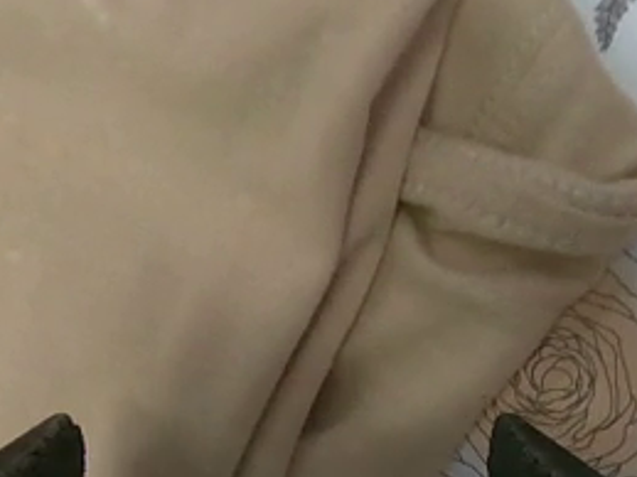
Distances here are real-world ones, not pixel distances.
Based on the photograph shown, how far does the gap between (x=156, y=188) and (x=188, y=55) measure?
0.022 metres

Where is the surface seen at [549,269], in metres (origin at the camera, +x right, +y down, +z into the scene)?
(0.037, 0.005, 0.156)

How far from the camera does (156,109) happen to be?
0.527 feet

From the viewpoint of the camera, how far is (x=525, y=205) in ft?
0.481

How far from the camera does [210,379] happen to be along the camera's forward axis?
0.157 m

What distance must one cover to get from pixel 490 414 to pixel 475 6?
0.220 feet

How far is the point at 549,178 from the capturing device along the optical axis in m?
0.146

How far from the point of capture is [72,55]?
16.3 cm

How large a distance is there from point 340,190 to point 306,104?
0.56 inches

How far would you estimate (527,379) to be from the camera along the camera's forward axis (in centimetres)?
16.2

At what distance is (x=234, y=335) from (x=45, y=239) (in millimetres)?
40

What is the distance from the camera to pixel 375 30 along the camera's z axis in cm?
14.8

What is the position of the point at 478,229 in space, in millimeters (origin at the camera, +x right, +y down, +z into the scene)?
(25, -1, 152)

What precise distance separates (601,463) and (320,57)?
0.080 metres

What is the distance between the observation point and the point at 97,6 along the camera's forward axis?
0.160 metres

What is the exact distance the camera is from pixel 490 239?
0.502ft

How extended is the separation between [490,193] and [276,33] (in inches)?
1.62

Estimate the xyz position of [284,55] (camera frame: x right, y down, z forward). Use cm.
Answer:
(-0.5, -2.8, 15.2)
